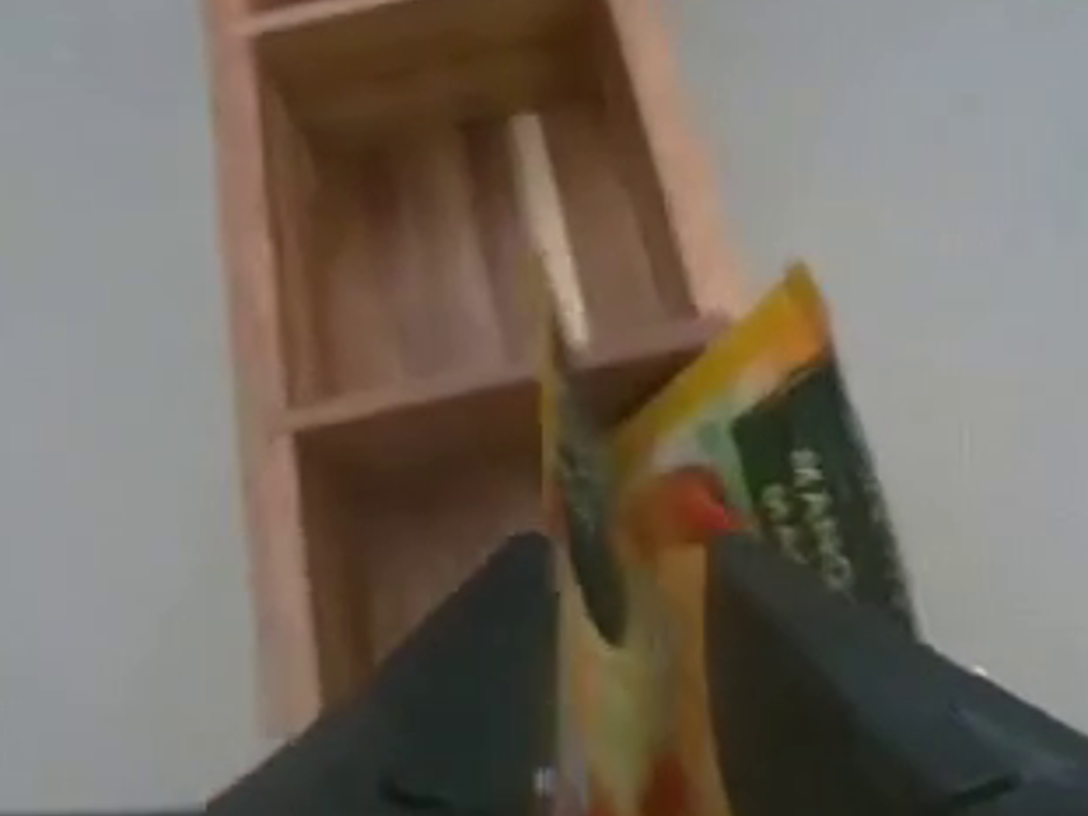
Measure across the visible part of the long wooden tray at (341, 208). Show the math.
Physical size ≈ 7.9 cm
Edge pixels: (221, 242), (712, 194)
Apparent size = √((712 − 221)² + (242 − 194)²) = 493 px
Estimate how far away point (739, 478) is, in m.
0.14
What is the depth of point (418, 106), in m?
0.23
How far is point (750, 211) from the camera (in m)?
0.23
